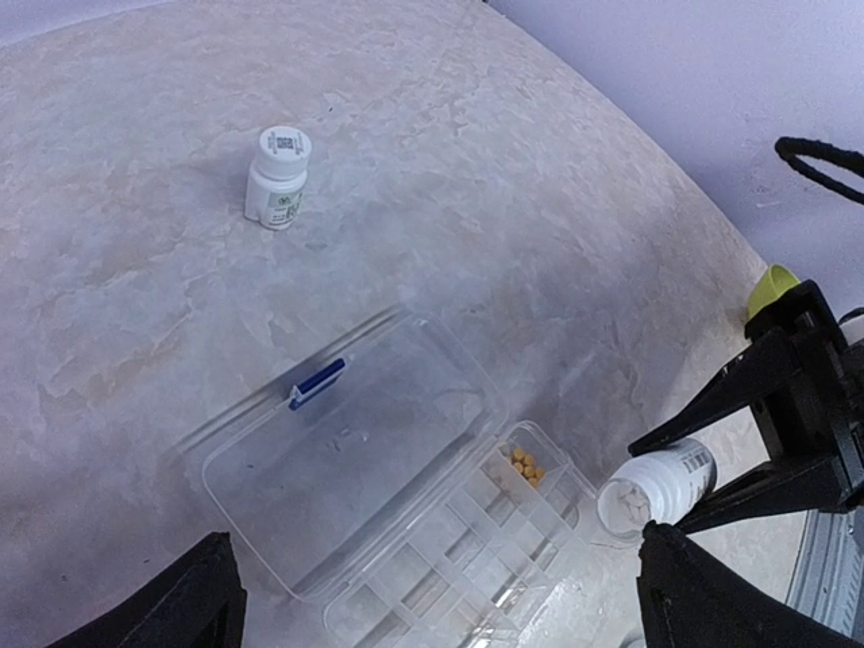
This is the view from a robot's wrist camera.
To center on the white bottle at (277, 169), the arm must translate left.
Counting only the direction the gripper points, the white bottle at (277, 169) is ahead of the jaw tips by 151 mm.
